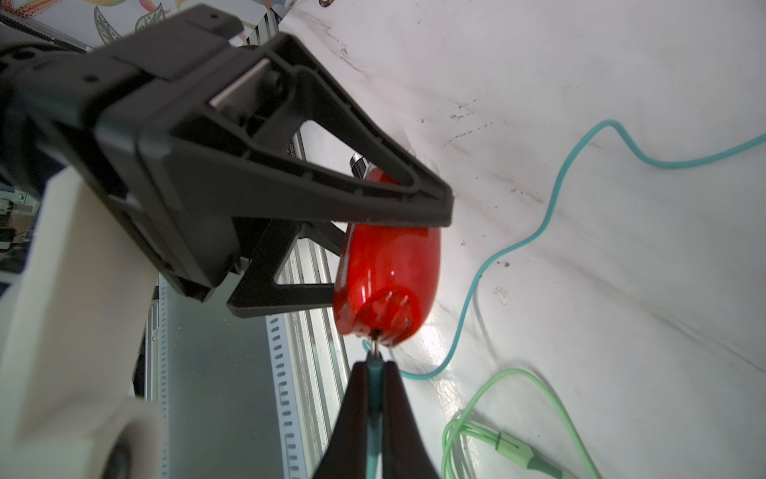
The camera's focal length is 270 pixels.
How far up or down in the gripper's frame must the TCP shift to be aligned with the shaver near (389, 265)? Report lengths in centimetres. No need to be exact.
It's 4 centimetres up in the gripper's frame.
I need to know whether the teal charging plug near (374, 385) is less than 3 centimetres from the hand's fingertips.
Yes.
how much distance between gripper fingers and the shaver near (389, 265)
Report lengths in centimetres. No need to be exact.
4 centimetres away.
